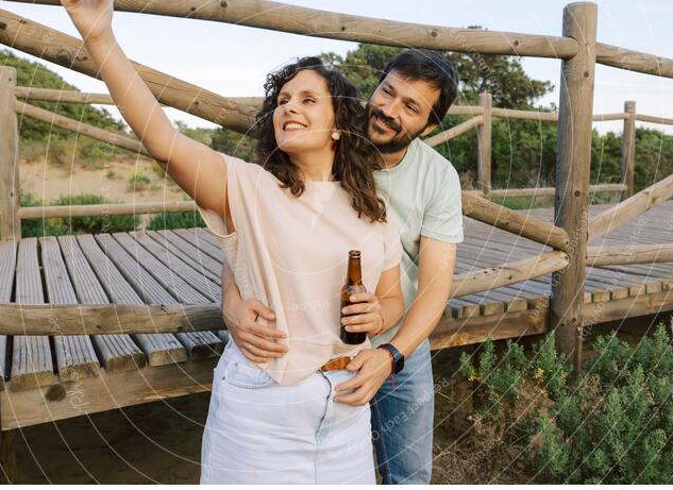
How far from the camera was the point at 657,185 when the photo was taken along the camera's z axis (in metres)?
3.16

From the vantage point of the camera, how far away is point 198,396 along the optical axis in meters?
3.60

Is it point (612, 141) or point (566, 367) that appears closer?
point (566, 367)

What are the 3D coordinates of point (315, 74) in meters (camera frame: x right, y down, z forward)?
(-0.05, -0.39, 1.53)

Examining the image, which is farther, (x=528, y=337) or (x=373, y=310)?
(x=528, y=337)

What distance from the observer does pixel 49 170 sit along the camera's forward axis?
1291 centimetres

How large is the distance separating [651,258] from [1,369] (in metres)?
2.84

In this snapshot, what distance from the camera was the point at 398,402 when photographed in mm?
2043

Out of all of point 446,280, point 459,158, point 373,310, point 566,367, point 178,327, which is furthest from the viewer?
point 459,158

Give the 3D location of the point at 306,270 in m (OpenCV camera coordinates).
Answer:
(-0.07, 0.06, 1.54)

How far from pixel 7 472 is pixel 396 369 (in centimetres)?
129

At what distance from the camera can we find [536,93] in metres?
5.15

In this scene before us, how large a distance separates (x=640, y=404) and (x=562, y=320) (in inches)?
19.3

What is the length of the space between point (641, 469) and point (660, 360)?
0.69 metres

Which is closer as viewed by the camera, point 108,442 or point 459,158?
point 108,442

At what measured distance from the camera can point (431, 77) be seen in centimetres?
180

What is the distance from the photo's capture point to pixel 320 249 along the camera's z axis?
156cm

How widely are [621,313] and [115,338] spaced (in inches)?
93.1

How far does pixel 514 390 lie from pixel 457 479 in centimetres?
47

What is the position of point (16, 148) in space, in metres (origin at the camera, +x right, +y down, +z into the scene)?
(-2.00, -0.60, 4.14)

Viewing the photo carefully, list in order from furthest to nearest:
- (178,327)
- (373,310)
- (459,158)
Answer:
(459,158) → (178,327) → (373,310)

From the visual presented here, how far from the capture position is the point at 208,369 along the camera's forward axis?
2320 millimetres

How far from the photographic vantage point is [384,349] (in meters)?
1.72
